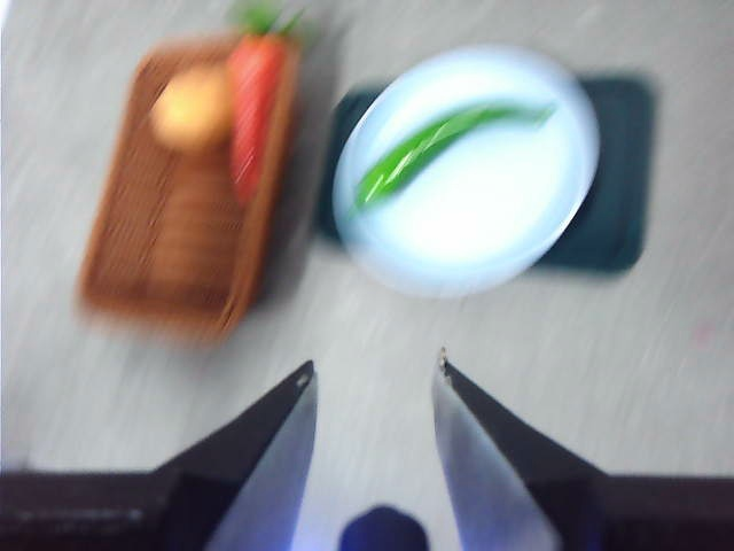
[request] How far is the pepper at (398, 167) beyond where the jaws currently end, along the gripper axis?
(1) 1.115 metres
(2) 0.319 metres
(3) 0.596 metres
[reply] (2)
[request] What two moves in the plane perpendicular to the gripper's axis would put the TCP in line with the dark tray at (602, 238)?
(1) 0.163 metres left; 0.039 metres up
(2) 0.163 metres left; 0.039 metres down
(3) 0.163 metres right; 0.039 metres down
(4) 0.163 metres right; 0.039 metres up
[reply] (3)
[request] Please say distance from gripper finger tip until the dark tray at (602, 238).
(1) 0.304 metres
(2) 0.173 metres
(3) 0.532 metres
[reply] (1)
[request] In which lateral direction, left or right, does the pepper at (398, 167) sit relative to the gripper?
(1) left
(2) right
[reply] (2)
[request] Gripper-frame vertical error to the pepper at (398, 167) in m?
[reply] 0.001 metres up.
